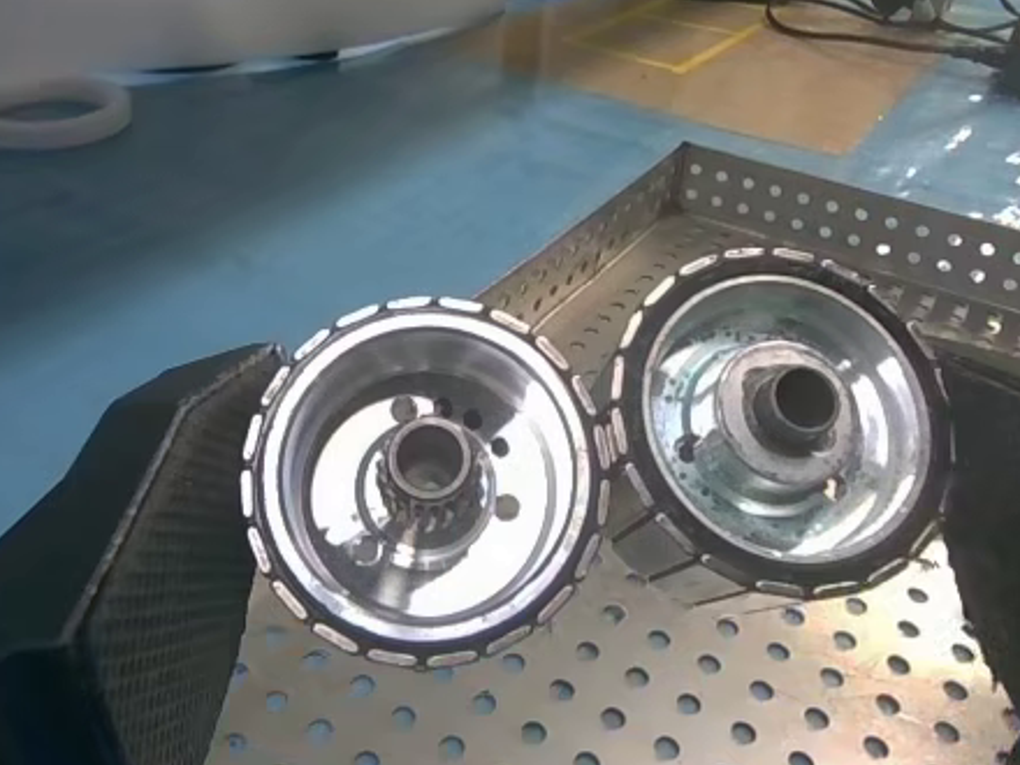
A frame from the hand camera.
I want to know how far the metal roller at column 430, row 453 is from the camera.
1) 17.7 cm 2) 8.9 cm
Answer:
2)
Before the grasp: does the metal roller at column 430, row 453 fit within a 4.6 cm grip aperture?
1) Yes 2) No
Answer:
1)
